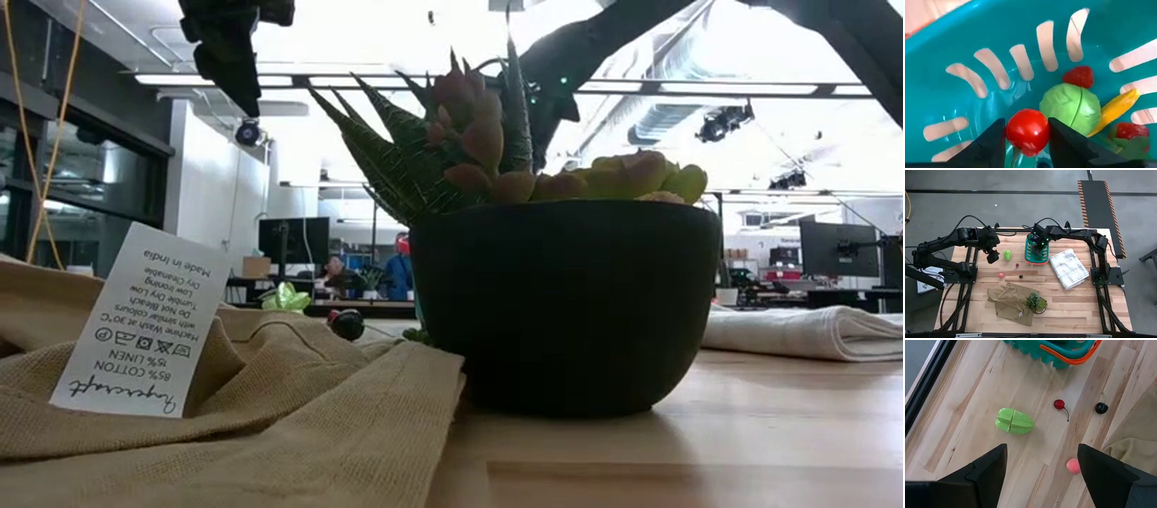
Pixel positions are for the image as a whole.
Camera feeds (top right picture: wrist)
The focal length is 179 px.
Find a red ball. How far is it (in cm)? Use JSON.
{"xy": [1027, 130], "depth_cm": 9.0}
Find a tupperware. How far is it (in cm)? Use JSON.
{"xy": [915, 78], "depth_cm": 12.4}
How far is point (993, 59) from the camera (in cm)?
16.1
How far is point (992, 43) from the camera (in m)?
0.132
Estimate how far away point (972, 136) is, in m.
0.194
